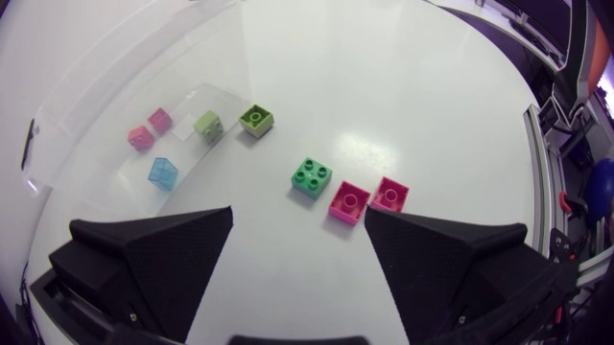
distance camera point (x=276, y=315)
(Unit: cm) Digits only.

16.7

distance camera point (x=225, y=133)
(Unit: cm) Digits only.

28.2

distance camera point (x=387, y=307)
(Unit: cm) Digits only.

16.1

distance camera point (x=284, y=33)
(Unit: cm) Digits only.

42.1

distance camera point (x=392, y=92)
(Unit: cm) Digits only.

30.4

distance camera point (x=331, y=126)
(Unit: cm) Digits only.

27.7

